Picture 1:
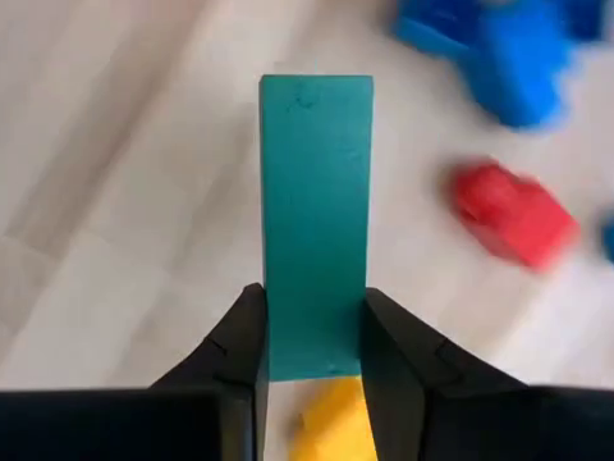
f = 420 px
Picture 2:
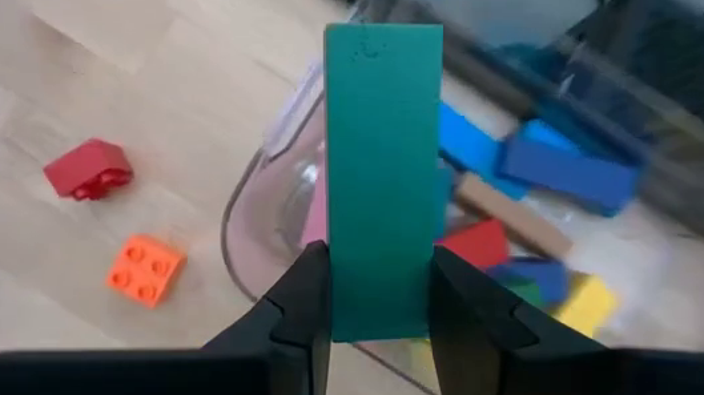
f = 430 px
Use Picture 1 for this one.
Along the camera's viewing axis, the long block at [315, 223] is 89 millimetres out.
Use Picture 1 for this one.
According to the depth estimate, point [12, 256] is 178 millimetres from the camera.
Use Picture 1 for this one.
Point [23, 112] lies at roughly 169 millimetres from the camera.
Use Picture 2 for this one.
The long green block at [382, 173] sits 88 millimetres from the camera.
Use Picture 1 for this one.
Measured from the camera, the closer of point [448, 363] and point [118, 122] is point [448, 363].
